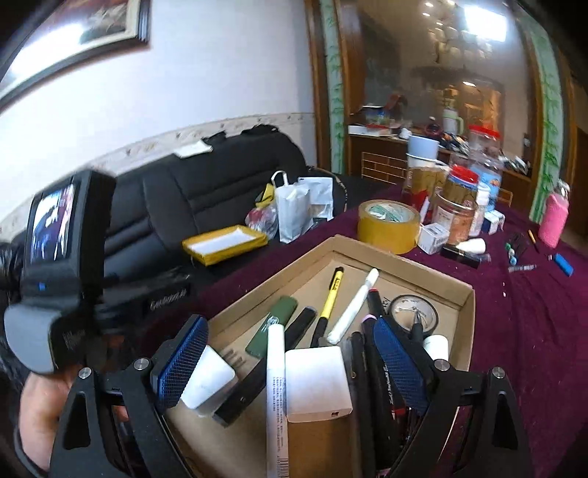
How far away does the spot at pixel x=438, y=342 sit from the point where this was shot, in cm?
approximately 16.4cm

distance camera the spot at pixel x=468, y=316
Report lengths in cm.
approximately 17.8cm

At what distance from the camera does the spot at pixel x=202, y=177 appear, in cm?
approximately 99.6cm

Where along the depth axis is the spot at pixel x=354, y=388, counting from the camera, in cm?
approximately 15.5cm

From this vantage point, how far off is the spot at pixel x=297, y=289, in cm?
approximately 28.0cm

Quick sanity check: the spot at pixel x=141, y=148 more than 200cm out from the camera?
no

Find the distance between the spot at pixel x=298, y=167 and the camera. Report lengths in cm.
approximately 142.4cm

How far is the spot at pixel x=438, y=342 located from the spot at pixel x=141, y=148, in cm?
approximately 133.4cm

